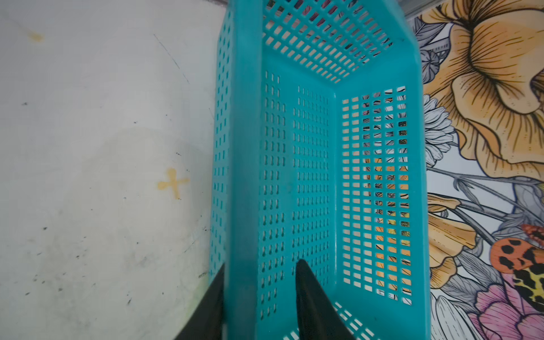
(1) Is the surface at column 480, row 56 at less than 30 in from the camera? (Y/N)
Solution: Y
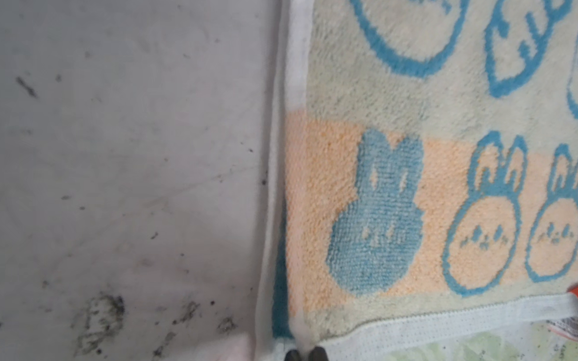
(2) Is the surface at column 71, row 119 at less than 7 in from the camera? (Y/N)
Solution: Y
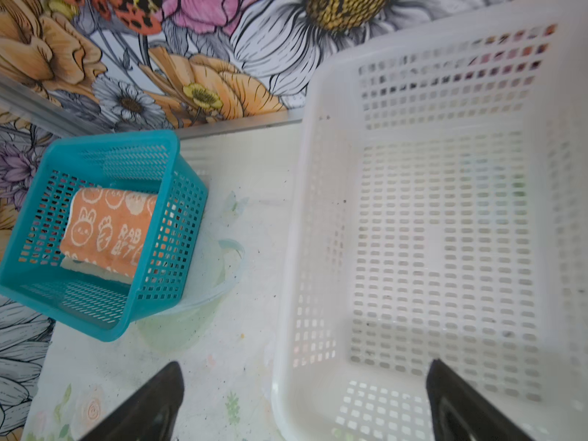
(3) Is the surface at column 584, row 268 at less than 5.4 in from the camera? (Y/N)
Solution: N
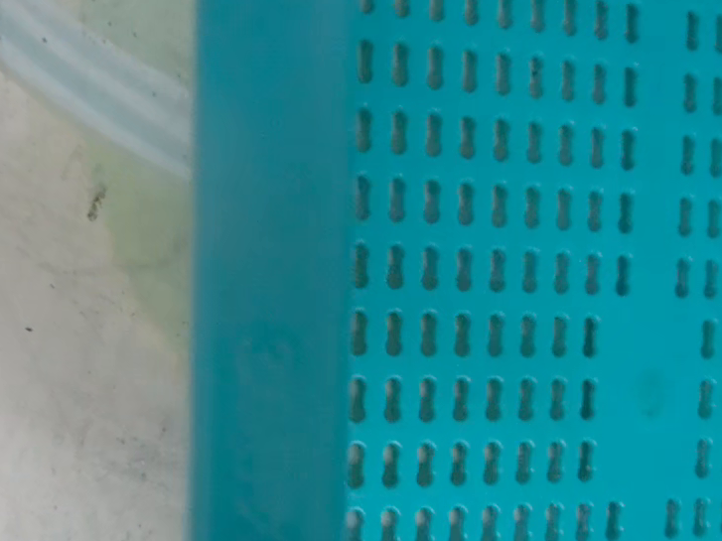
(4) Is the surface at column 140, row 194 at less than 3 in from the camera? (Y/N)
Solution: N
